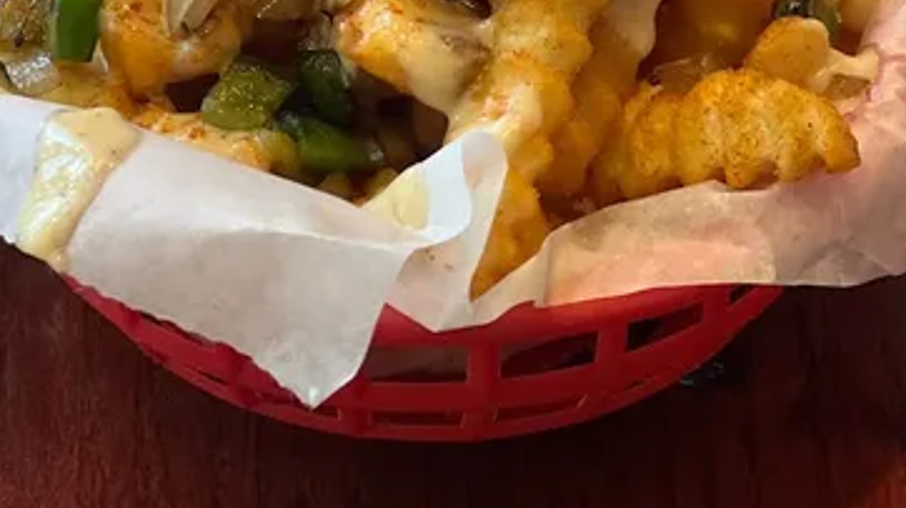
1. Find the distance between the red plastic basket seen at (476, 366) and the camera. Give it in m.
0.460
